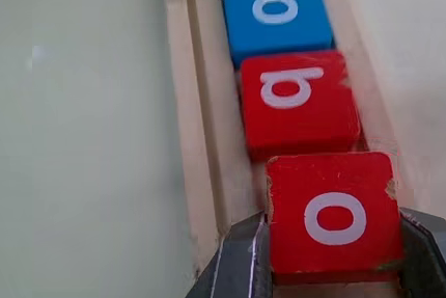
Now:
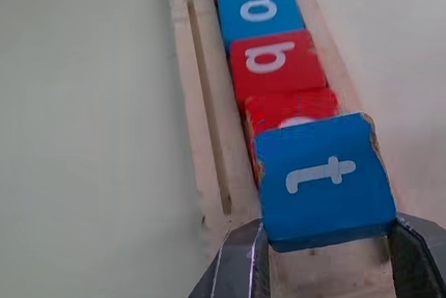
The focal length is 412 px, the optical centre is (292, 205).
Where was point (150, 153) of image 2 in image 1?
[134, 175]
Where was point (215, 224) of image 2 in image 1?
hidden
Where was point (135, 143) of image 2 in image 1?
[116, 161]
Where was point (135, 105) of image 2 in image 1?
[117, 109]
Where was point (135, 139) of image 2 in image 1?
[116, 155]
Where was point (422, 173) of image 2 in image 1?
out of view
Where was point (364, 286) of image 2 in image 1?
out of view
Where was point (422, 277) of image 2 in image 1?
on the gripper
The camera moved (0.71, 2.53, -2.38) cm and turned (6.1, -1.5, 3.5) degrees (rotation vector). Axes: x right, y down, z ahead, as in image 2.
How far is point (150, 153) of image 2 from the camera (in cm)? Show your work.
Match in image 1: (134, 175)
Lens distortion: small
With the camera's turn undone = (134, 175) rotated by (-6.1, 1.5, -3.5) degrees = (146, 228)
Disparity in y = 228 - 153 = 75 px
Pixels from centre = 228 - 205 = 23 px
Depth = (focal length * move down - pixels from centre * move ahead) / disparity = (412 * 2.53 - 23 * (-2.38)) / 75 = (1042.36 - (-54.74)) / 75 = 1097.1 / 75 = 14.6 cm
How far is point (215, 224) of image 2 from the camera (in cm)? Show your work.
Match in image 1: hidden, so can't triangulate
Estimated depth ≈ 12.9 cm
